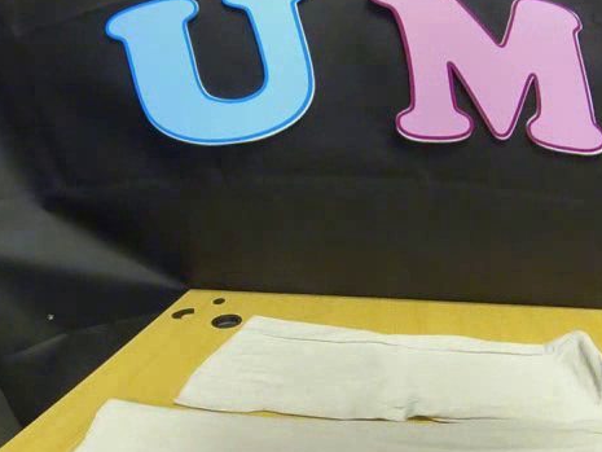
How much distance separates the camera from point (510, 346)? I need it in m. 0.510 metres
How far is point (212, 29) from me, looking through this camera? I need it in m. 0.510 metres
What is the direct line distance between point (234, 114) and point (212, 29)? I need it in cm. 14.6 centimetres
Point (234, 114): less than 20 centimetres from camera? Nope
